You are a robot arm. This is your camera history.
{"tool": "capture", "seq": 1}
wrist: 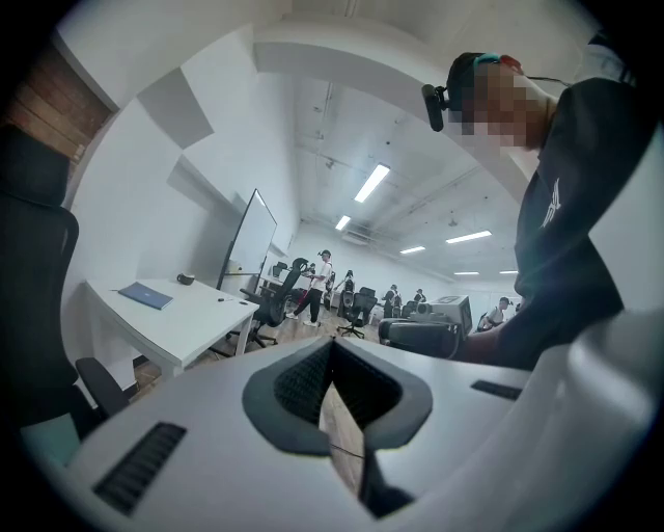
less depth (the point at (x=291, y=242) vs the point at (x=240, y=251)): The point at (x=240, y=251).
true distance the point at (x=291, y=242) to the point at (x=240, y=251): 12.9 feet.
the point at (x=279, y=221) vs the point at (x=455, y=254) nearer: The point at (x=279, y=221).
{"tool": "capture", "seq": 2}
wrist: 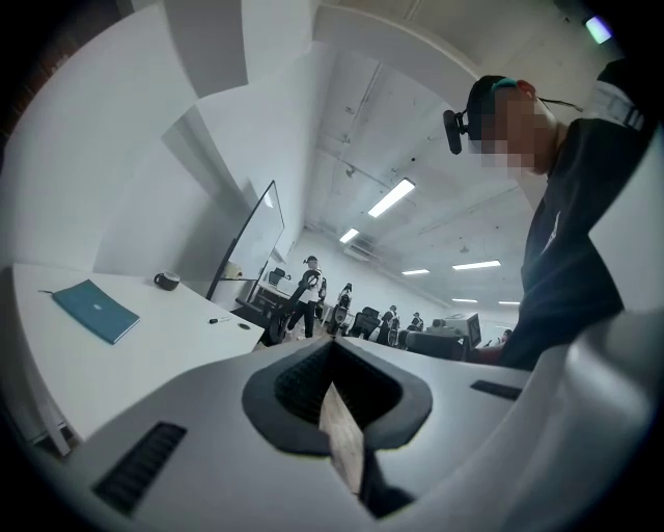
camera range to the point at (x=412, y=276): 17.2 feet.
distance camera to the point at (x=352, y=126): 5.4 feet.
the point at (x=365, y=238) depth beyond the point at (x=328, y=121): 10.7 feet.
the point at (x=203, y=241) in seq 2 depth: 3.4 feet.
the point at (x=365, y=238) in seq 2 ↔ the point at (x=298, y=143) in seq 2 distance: 12.3 feet.
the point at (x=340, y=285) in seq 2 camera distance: 16.4 feet.
